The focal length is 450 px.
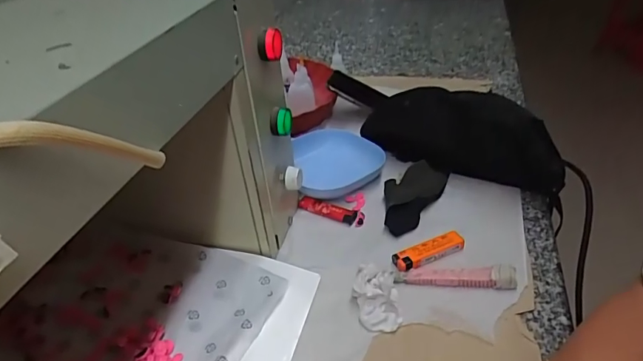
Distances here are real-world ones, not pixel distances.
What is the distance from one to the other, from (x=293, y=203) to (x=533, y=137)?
29.7 centimetres

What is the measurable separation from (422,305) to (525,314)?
9.8 cm

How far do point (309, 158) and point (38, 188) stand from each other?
46.5 centimetres

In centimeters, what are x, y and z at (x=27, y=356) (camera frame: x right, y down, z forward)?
(-25.7, 15.4, 40.6)

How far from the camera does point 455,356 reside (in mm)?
384

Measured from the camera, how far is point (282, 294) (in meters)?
0.43

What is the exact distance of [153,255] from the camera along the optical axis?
486 millimetres

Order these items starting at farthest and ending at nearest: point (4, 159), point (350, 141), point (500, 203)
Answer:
point (350, 141) > point (500, 203) > point (4, 159)

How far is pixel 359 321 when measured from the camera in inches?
16.52

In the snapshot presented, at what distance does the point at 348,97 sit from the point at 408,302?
369mm

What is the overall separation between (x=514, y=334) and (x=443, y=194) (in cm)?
20.3

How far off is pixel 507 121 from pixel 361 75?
1.300ft

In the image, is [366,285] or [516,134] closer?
[366,285]

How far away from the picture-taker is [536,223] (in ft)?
1.68

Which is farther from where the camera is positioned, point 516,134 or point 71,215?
point 516,134

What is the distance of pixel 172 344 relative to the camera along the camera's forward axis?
1.287 ft

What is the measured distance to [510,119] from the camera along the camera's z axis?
0.52m

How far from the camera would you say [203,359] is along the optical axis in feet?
1.25

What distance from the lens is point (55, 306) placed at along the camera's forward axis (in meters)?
0.44

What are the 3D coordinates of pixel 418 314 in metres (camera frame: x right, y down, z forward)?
(0.093, 0.128, 0.421)

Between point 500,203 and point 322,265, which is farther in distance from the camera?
point 500,203

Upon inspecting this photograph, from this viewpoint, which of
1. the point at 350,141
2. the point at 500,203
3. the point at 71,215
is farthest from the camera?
the point at 350,141

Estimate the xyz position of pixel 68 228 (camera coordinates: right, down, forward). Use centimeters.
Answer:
(-11.6, 2.2, 21.4)
